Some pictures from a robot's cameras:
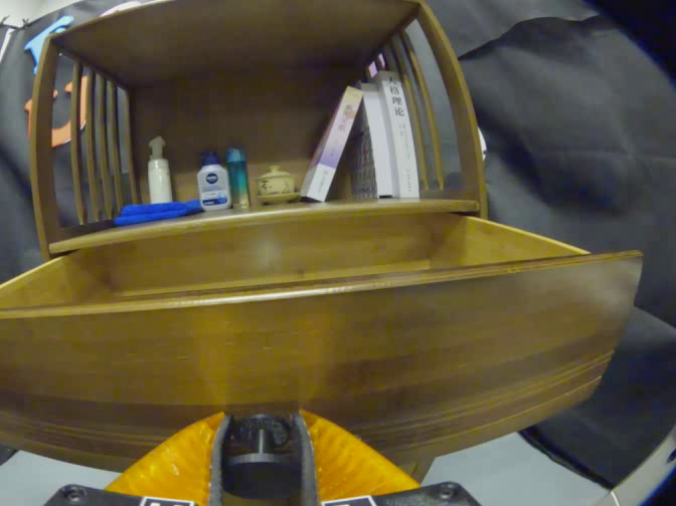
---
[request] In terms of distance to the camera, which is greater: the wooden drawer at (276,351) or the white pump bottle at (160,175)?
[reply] The white pump bottle
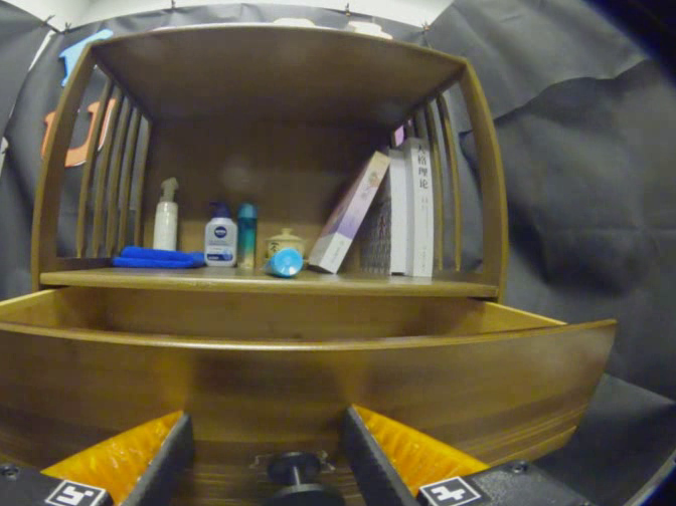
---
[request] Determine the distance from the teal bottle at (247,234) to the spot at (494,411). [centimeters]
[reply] 55.5 centimeters
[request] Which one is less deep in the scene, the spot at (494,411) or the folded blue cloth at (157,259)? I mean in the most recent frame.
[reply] The spot at (494,411)
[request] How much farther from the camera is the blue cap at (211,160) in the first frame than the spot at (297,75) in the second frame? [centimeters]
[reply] 13.0 centimeters
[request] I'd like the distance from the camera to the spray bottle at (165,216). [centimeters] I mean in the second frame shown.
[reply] 55.5 centimeters
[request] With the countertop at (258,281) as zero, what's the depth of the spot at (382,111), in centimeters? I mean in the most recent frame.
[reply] 30.3 centimeters
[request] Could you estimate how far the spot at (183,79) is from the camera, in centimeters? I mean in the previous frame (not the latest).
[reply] 57.1 centimeters
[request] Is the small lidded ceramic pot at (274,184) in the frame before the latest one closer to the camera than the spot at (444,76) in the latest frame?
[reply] Nope
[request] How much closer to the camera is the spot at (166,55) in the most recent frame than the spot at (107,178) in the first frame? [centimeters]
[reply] 10.8 centimeters
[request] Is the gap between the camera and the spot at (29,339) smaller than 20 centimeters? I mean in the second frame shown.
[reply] Yep
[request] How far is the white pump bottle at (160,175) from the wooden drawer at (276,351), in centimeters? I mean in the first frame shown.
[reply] 59.2 centimeters
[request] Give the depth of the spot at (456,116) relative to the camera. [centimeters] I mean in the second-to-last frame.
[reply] 37.7 centimeters
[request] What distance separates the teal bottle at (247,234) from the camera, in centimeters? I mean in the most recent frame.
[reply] 61.8 centimeters
